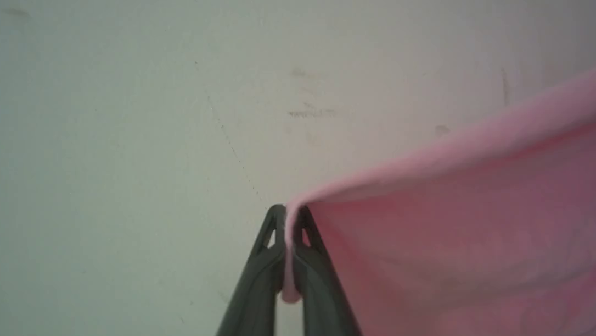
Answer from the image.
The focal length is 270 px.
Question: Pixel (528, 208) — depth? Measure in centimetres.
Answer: 14.9 cm

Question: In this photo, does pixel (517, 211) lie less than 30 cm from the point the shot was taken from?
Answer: yes

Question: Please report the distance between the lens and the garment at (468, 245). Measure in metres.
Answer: 0.147 m

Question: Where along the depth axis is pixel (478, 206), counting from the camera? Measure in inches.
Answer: 5.8 in

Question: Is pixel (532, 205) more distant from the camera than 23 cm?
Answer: no

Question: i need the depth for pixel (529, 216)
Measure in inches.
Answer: 5.9 in

